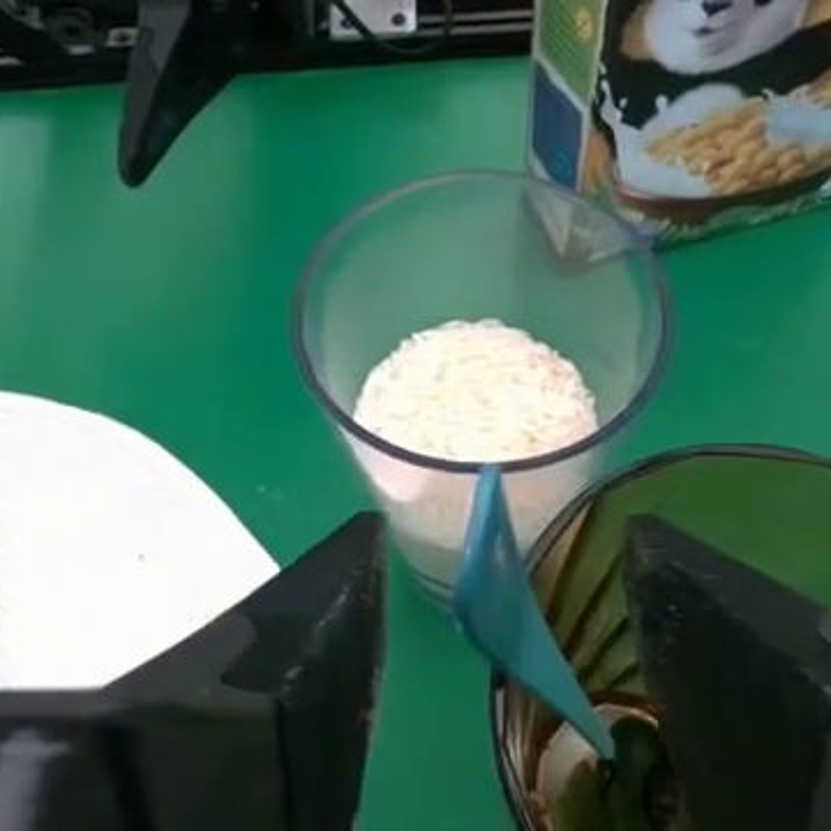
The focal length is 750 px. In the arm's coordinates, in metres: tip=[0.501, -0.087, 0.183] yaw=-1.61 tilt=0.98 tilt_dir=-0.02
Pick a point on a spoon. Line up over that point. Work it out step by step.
Spoon: at (809, 123)
Spot straight below the gripper: (481, 777)
Gap right in the picture ≈ 0.150 m
Gap up in the picture ≈ 0.241 m
Picture right, in the arm's axes = (cos(yaw), sin(yaw)) = (cos(-1.61), sin(-1.61)) = (-0.039, -0.999)
Picture up, in the arm's axes = (-sin(yaw), cos(yaw)) = (0.999, -0.039)
Move = gap right · picture right + gap up · picture up = 0.150 · (-0.039, -0.999) + 0.241 · (0.999, -0.039) = (0.235, -0.159) m
Target = tip + move = (0.501, -0.087) + (0.235, -0.159) = (0.736, -0.246) m
Length of the move = √(0.235² + (-0.159)²) = 0.284 m
Lined up before moving (within 0.02 m)? 0.284 ≥ 0.02, so no
